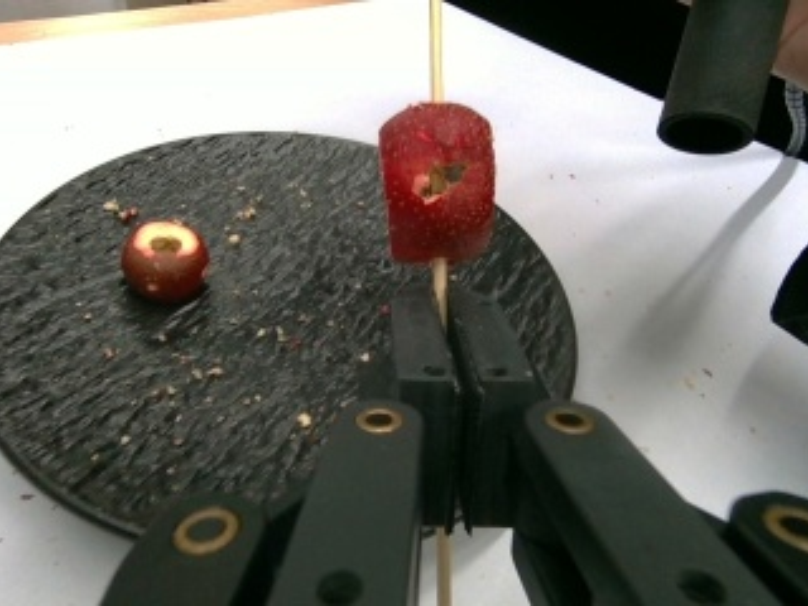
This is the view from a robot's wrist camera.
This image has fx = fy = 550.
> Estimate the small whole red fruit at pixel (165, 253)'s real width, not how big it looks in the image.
about 2.9 centimeters
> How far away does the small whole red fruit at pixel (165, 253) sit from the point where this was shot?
about 19.2 centimeters
